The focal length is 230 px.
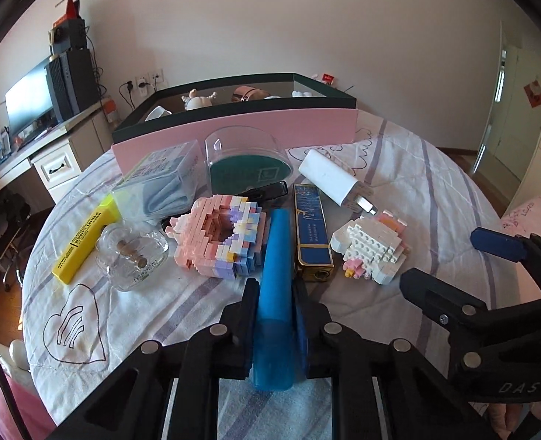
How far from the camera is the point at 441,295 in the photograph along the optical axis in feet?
0.260

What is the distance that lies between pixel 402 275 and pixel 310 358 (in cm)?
7.4

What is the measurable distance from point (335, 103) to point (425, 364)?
25.0 centimetres

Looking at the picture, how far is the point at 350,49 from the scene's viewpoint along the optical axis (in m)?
1.139

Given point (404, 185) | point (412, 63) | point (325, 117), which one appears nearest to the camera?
point (404, 185)

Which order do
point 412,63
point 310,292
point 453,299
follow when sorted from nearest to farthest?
point 453,299 → point 310,292 → point 412,63

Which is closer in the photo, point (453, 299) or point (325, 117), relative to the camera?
point (453, 299)

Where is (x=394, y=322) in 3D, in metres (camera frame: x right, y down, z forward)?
(0.067, 0.055, 0.100)

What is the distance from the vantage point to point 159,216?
0.504 ft

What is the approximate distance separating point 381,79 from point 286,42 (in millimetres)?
773

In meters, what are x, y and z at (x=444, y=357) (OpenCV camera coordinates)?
(0.094, 0.073, 0.078)

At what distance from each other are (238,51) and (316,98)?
1.217 m

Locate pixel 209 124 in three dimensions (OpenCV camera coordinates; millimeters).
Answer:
(-61, -97, 209)

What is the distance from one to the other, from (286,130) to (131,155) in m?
0.172

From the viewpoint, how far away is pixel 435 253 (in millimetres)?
131

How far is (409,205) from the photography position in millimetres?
170

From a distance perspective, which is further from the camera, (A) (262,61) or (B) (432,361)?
(A) (262,61)

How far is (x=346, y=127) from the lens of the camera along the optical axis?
244 mm

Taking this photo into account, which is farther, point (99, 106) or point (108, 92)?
point (108, 92)

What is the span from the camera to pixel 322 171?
160mm

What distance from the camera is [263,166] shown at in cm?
17.8

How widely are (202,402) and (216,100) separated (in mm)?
453

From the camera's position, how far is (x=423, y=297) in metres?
0.089
